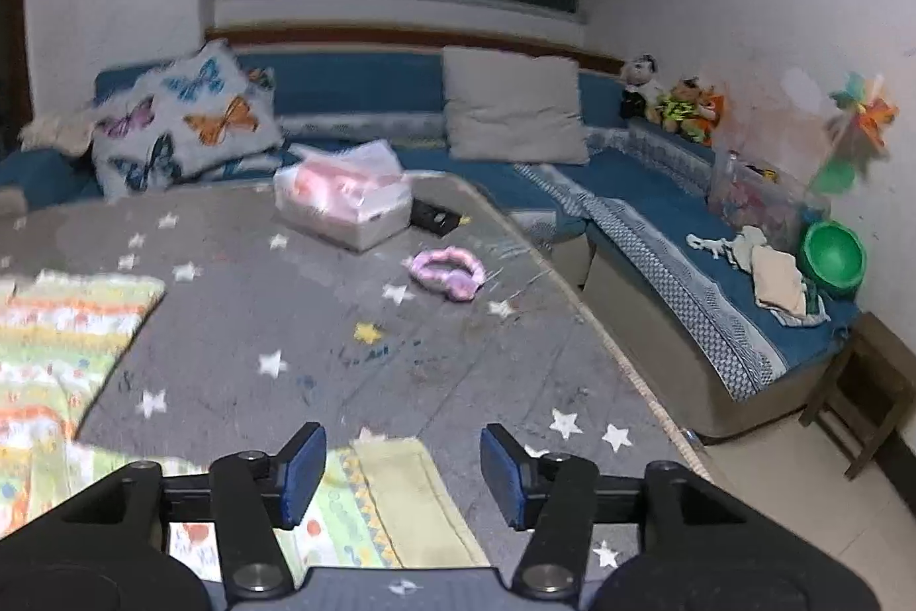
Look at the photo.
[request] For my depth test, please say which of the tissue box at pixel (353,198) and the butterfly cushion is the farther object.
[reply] The butterfly cushion.
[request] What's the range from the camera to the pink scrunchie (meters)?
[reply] 0.419m.
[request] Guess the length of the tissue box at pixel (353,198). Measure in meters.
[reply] 0.140m.
